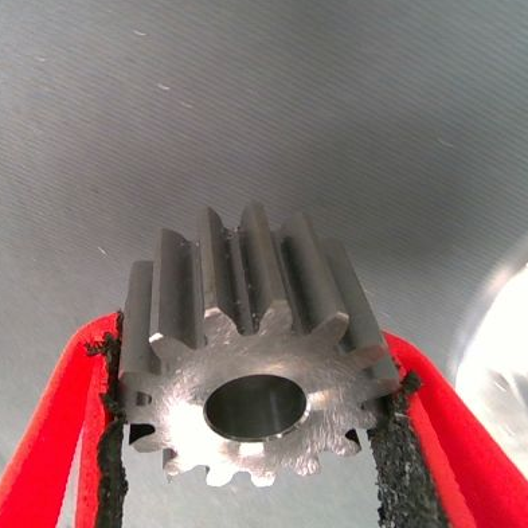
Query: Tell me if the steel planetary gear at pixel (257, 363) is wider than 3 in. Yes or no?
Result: No.
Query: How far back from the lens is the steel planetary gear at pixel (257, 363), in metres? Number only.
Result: 0.072
